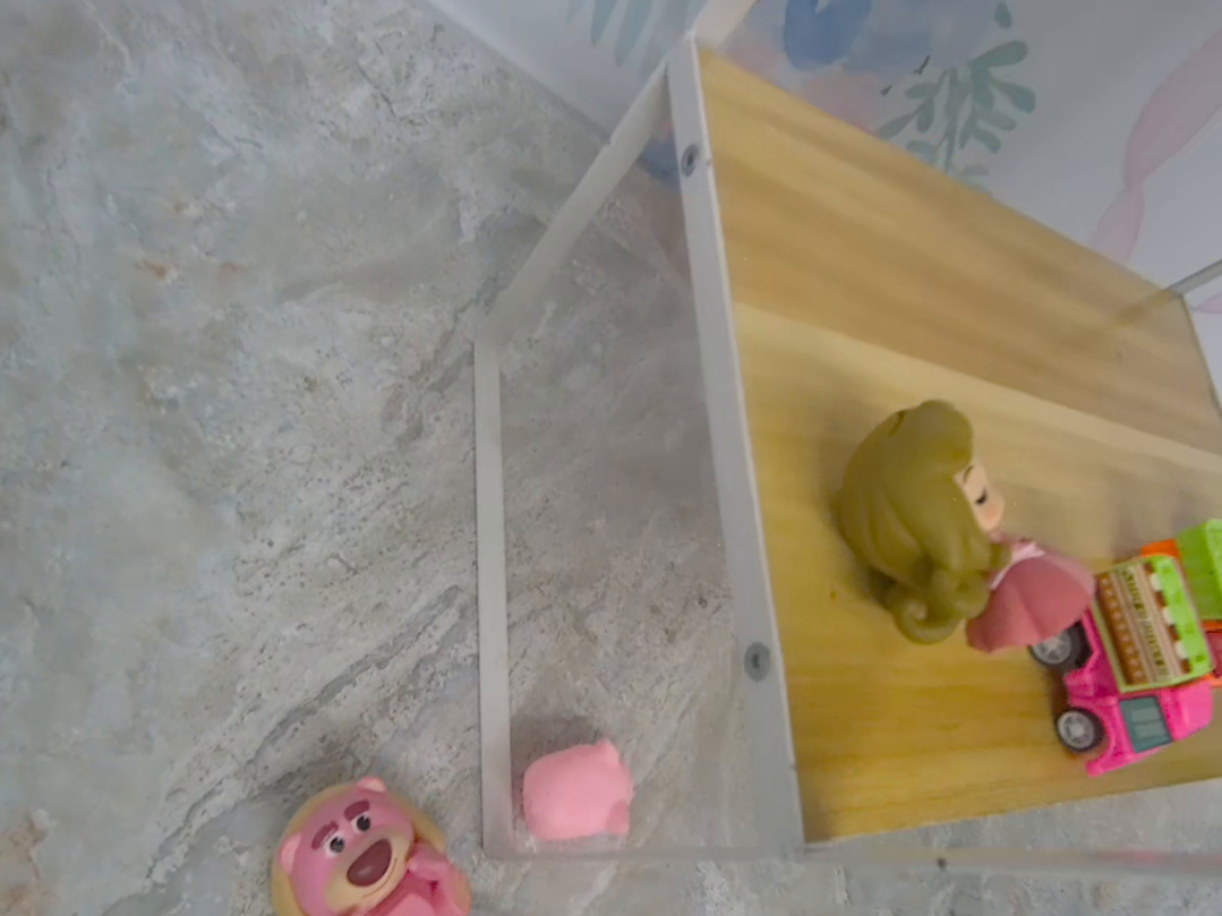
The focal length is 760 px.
Q: How long is the pink pig located at (577, 786) in reality? Give it in inches.
A: 1.6 inches.
Q: Which has the larger distance to the camera, the pink car or the pink pig located at (577, 786)?
A: The pink pig.
